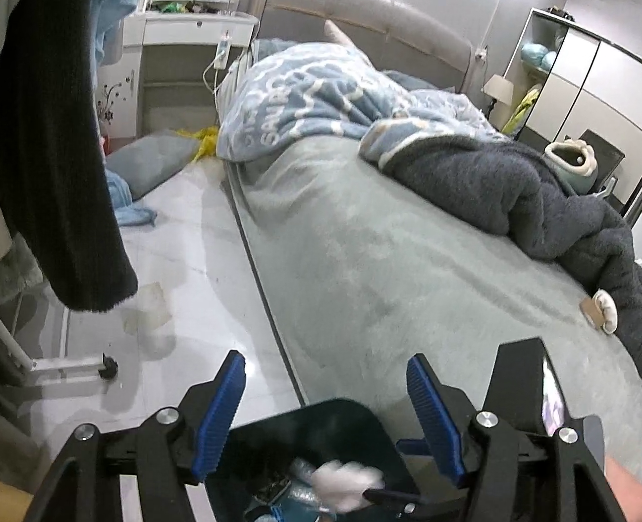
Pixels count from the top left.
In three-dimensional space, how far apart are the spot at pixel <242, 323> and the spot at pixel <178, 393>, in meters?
0.240 meters
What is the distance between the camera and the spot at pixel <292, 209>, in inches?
22.2 inches
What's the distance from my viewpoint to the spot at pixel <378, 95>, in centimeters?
59.4 centimeters
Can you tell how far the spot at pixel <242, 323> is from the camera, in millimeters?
720 millimeters
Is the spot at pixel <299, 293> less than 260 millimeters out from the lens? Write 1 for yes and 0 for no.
0
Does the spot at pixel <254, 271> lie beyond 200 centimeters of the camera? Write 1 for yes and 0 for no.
0
